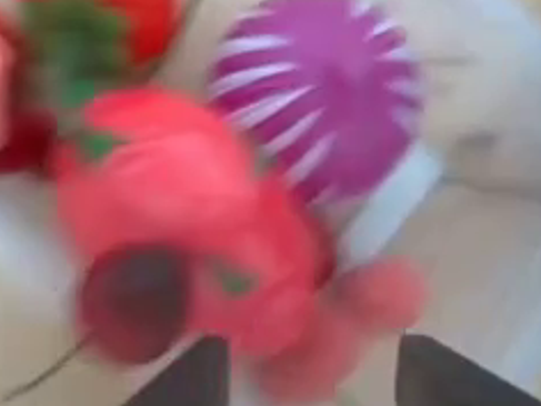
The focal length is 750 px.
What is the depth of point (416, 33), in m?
0.231
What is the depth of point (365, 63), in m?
0.177
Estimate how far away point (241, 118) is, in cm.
17.5
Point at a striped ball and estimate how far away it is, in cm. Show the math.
Position in the image: (317, 76)
Opposite edges: (252, 9), (398, 162)
Size in the image = √((398 - 252)² + (162 - 9)²) = 211 px
Physical size ≈ 5.2 cm
Depth = focal length × physical size / size in the image = 750 × 5.2 / 211 = 18.5 cm
